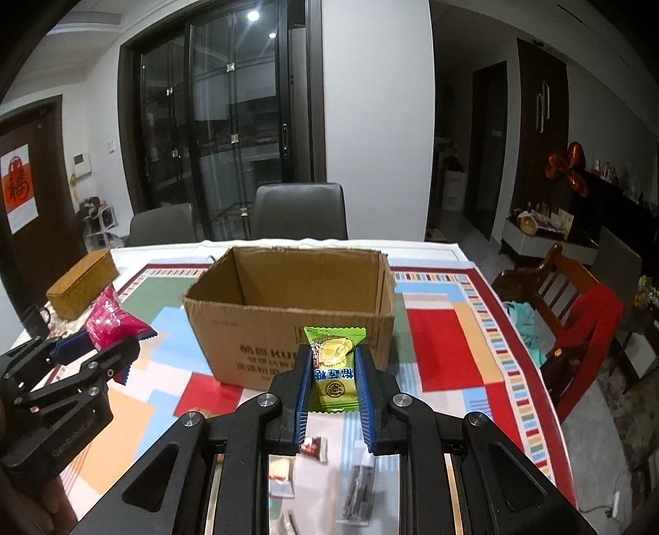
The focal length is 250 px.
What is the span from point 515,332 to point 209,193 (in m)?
1.809

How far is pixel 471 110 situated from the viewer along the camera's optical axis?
2.298 m

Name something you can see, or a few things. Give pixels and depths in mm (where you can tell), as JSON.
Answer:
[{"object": "worktop", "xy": [437, 330], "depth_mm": 407}, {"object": "wooden chair", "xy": [552, 295]}, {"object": "red garment", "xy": [599, 313]}]

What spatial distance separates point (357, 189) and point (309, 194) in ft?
1.608

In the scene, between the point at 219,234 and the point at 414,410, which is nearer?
the point at 414,410

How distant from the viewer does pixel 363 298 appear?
378 millimetres

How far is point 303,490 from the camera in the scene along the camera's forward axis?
206 millimetres

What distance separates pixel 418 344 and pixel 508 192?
2408 millimetres

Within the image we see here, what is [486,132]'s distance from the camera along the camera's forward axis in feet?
7.222

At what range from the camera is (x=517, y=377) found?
297 mm

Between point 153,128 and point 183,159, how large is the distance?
0.426 metres

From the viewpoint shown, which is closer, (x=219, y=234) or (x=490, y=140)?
(x=219, y=234)

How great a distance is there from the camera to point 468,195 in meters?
2.934

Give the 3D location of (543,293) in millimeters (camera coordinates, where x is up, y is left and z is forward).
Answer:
(-32, -666, 605)

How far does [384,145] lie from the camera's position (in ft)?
3.858

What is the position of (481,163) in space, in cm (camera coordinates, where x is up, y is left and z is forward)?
(146.0, -181.0, 247.0)

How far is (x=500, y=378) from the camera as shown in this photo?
0.997 feet

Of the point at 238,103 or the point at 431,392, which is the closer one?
the point at 431,392
